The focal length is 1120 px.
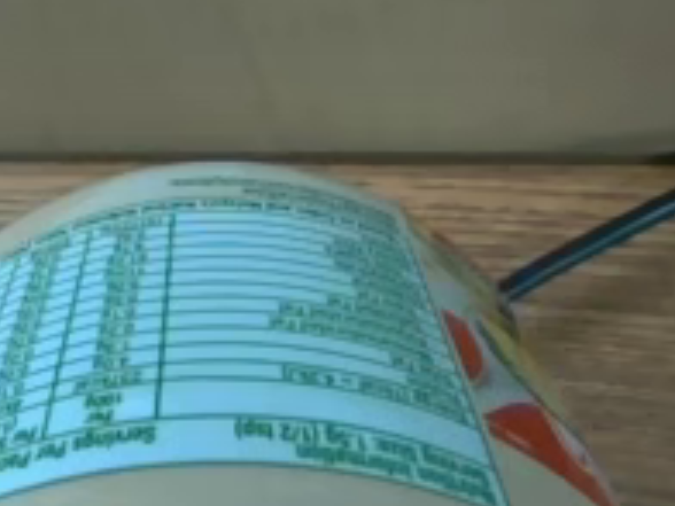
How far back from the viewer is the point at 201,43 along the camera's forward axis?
227 mm

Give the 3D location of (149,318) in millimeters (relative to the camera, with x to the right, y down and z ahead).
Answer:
(-14, 5, 80)

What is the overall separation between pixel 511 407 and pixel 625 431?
173 mm

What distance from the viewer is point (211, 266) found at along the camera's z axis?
0.281 ft

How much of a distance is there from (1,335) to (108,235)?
13mm

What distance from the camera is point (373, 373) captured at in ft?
0.258

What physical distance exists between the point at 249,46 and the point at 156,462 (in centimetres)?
17.0

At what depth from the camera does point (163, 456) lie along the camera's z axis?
6.8 centimetres

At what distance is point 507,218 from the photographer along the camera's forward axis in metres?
0.270

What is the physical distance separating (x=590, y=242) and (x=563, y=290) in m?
0.015

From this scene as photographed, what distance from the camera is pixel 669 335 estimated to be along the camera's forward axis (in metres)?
0.255

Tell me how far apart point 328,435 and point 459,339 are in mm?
21

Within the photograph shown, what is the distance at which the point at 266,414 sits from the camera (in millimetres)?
71

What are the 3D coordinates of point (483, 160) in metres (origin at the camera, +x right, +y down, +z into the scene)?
(0.034, -0.022, 0.273)

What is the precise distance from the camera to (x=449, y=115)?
250 millimetres

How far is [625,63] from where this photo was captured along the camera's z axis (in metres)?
0.221

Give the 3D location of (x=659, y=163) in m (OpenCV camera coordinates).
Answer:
(0.073, -0.021, 0.266)
